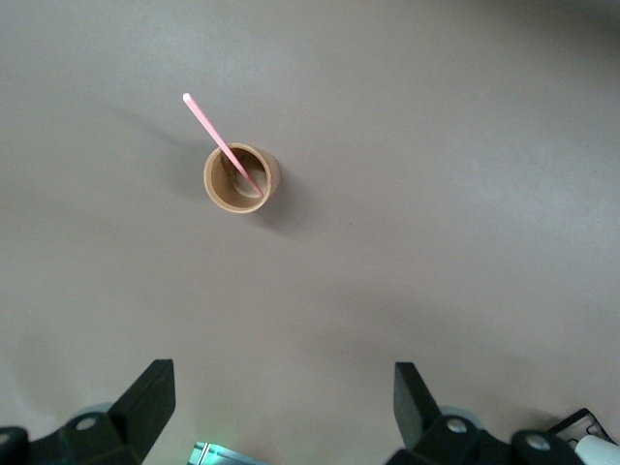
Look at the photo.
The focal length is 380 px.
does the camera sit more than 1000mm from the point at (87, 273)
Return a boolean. false
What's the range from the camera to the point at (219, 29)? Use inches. 20.6in
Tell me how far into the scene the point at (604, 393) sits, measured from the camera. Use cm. 64.3cm
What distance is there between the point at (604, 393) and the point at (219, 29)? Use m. 0.858m
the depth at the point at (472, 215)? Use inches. 22.8in
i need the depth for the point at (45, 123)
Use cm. 54.6cm
